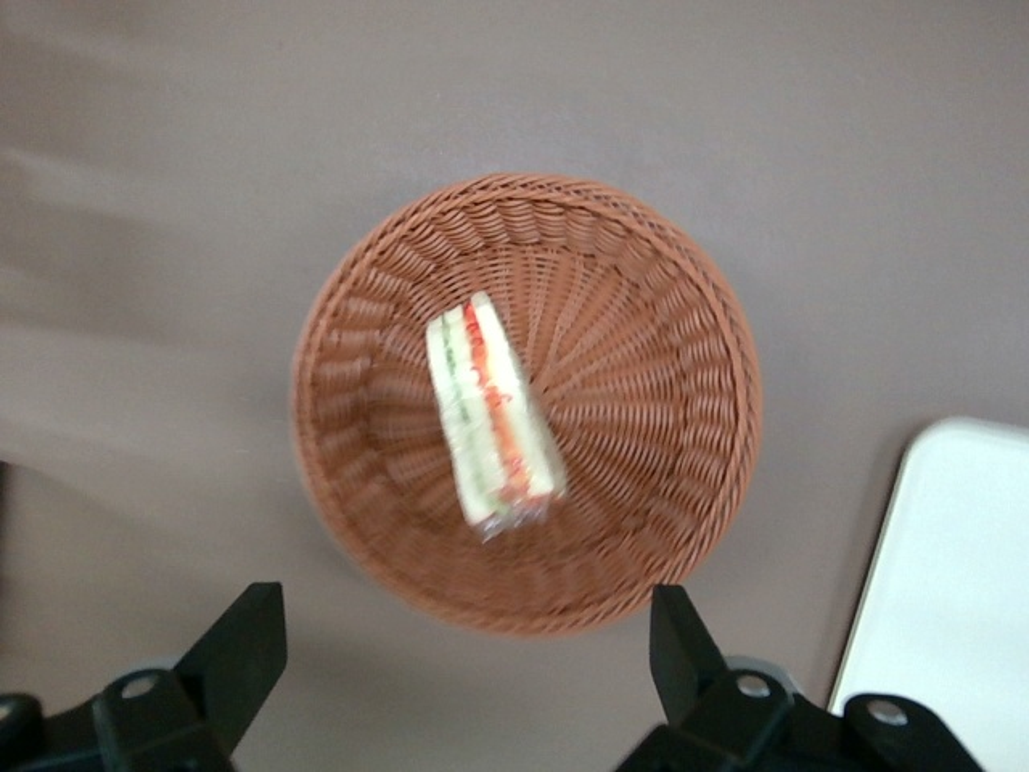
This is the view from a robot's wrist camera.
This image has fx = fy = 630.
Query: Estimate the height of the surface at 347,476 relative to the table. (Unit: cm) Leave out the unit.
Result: 3.6
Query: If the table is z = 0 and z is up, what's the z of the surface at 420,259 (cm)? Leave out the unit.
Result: 2.9
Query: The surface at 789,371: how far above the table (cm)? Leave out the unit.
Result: 0.0
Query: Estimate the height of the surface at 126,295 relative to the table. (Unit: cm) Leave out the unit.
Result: 0.0
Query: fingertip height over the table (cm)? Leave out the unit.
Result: 28.3
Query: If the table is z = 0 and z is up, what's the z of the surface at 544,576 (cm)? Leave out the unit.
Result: 2.7
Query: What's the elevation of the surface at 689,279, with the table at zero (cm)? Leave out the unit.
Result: 5.4
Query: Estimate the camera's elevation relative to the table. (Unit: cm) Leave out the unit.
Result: 43.7
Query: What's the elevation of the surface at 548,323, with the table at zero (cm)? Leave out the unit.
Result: 1.6
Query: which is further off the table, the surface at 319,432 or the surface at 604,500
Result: surface at 319,432
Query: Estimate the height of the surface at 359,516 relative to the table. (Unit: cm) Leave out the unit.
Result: 4.1
